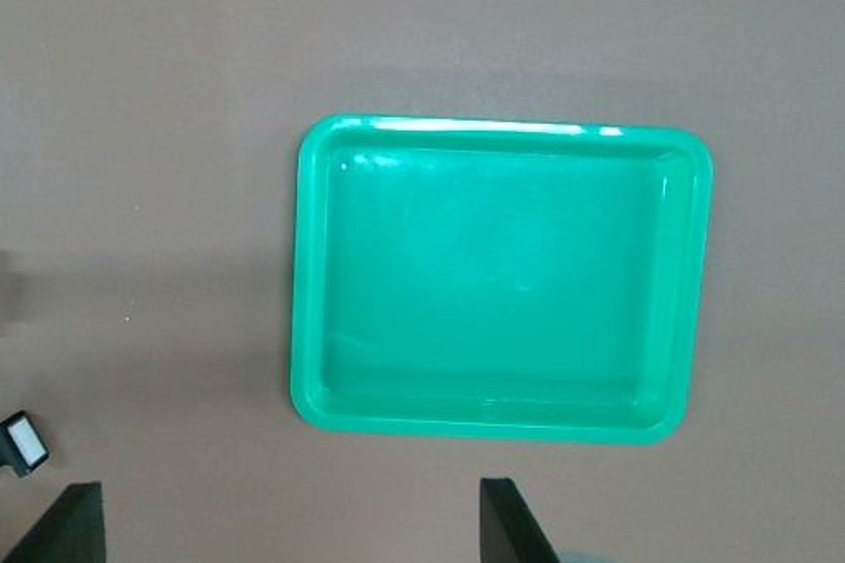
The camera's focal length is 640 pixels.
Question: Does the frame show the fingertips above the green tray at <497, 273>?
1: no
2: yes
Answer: 1

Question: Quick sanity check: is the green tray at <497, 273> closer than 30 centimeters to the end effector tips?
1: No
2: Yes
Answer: 1

